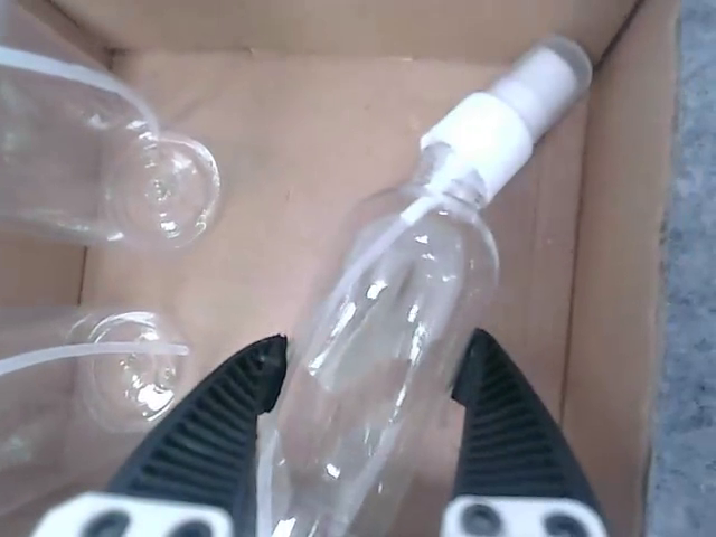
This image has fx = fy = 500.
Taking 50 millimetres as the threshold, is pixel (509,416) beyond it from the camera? yes
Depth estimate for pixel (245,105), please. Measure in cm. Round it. ~20 centimetres
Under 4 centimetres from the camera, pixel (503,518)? no
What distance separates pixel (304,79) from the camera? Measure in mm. ~194 millimetres
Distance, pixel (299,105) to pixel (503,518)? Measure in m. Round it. ~0.16 metres
